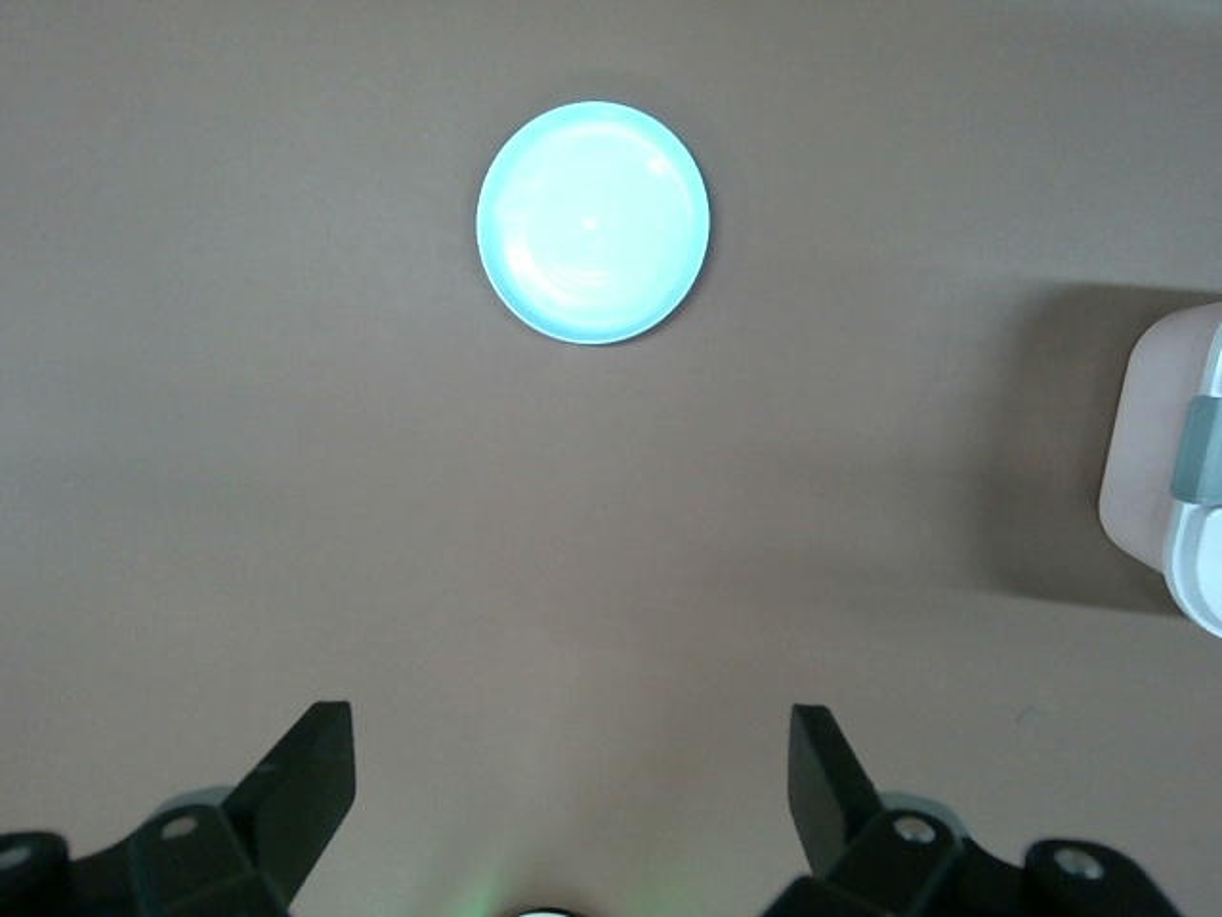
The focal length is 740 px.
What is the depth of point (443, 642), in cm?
66.7
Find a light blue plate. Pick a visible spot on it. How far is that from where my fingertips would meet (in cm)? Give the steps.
Where the fingertips would meet: at (570, 746), depth ≈ 16.4 cm
Light blue plate: at (592, 218), depth ≈ 59.3 cm
Ahead = object depth - fingertip depth = 59.3 - 16.4 = 42.9 cm
Right of the fingertips ≈ -0.9 cm
Down from the fingertips ≈ -26.1 cm
Distance = √(ahead² + right² + down²) = √(42.9² + (-0.9)² + (-26.1)²) = 50.2 cm
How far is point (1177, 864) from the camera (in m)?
0.636
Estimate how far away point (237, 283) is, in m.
0.632
